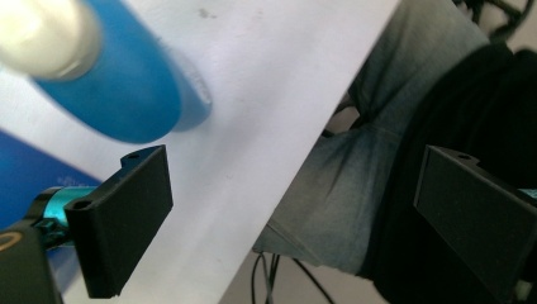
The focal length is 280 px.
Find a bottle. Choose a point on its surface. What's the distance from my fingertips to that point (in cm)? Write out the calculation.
Where the fingertips would meet: at (292, 170), depth: about 11.4 cm
Bottle: at (79, 43), depth: about 9.1 cm
Ahead = object depth - fingertip depth = 9.1 - 11.4 = -2.3 cm
Right of the fingertips: about -7.3 cm
Down from the fingertips: about -4.4 cm
Distance = sqrt(ahead^2 + right^2 + down^2) = sqrt((-2.3)^2 + (-7.3)^2 + (-4.4)^2) = 8.8 cm
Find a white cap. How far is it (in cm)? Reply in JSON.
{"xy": [50, 28], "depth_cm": 8.4}
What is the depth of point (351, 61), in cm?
29.0
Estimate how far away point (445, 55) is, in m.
0.41
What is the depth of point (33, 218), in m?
0.07
